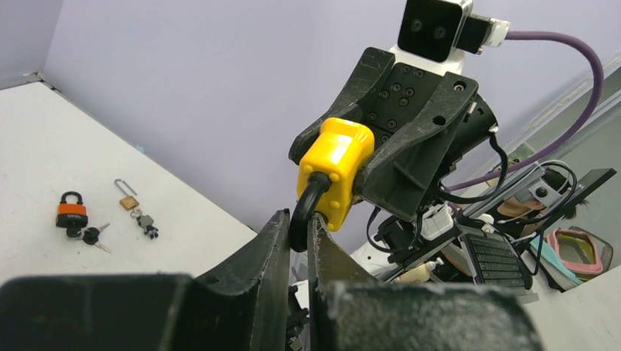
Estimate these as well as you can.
depth of the brass padlock at 128,198 Answer: 691 mm
What distance is point 143,110 from the camera at? Answer: 820 mm
Distance, the orange padlock at 71,210 to point 587,236? Answer: 2922 mm
Tell me how far into the scene the orange padlock at 71,210 sits, measured from the camera. Answer: 583 mm
